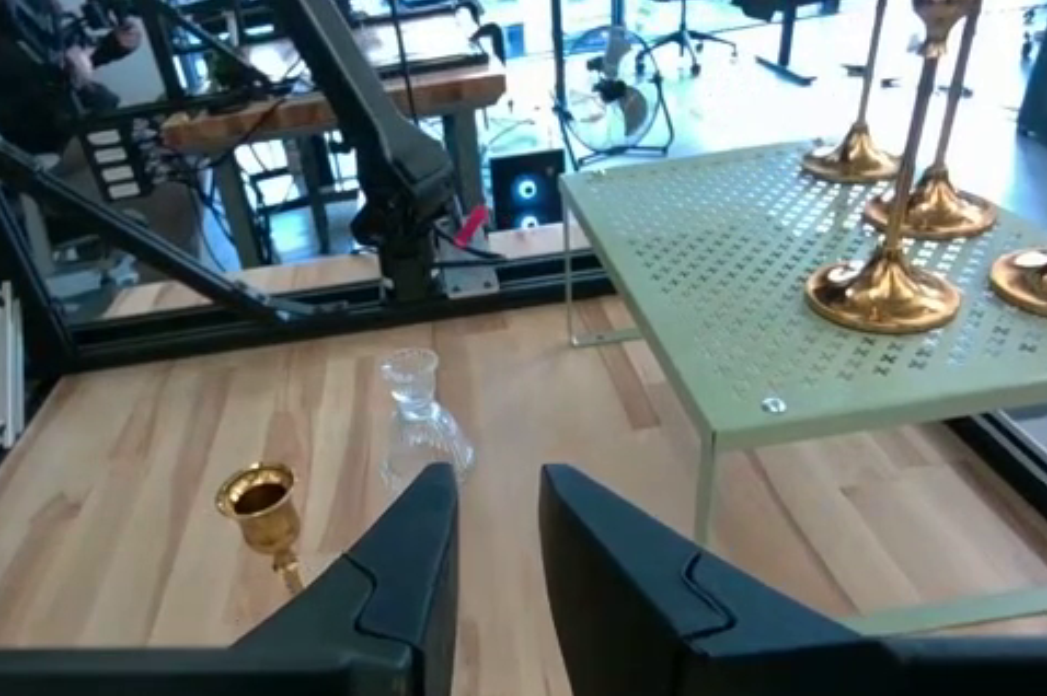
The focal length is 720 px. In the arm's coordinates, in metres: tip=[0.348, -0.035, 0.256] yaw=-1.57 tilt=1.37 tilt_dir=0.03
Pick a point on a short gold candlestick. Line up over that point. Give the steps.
Short gold candlestick: at (259, 513)
Spot straight below the gripper: below the picture
Error right in the picture: about -0.101 m
Error up in the picture: about 0.124 m
Picture right, in the arm's axes = (cos(yaw), sin(yaw)) = (cos(-1.57), sin(-1.57)) = (0.001, -1.000)
Picture up, in the arm's axes = (-sin(yaw), cos(yaw)) = (1.000, 0.001)
Move = error right * picture right + error up * picture up = -0.101 * (0.001, -1.000) + 0.124 * (1.000, 0.001) = (0.124, 0.101) m
Goal = tip + move = (0.348, -0.035) + (0.124, 0.101) = (0.472, 0.066) m
Distance to move = sqrt(0.124^2 + 0.101^2) = 0.160 m
Lined up before the move (within 0.02 m)? 0.160 >= 0.02, so no
